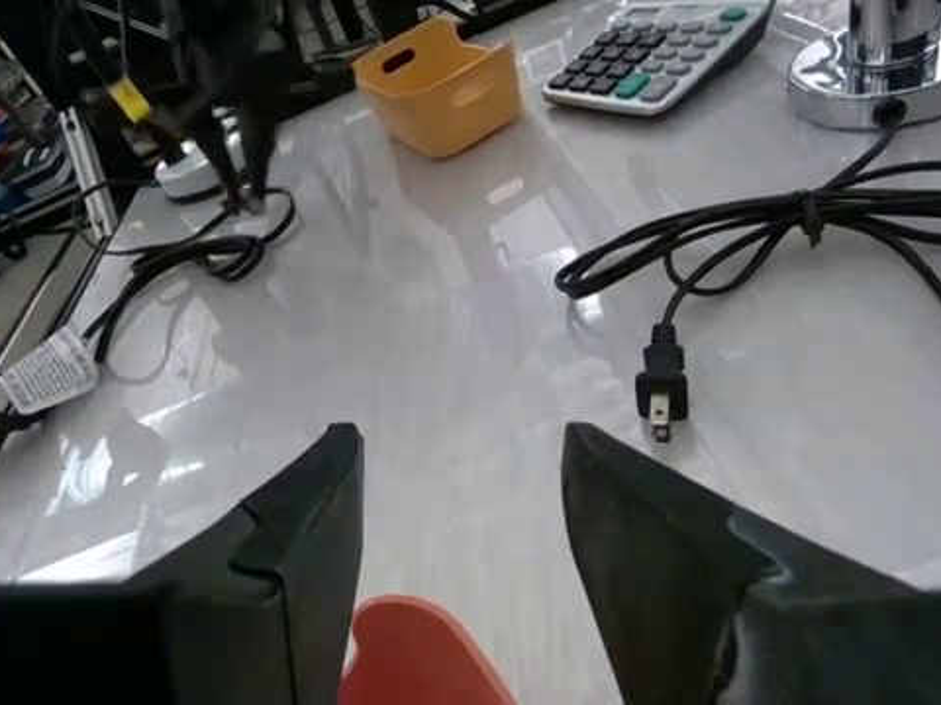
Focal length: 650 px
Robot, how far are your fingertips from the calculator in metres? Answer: 0.448 metres.
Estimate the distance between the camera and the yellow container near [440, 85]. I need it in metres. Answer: 0.456 metres.
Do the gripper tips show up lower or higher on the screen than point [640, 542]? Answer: Higher.
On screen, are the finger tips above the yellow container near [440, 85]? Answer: No.
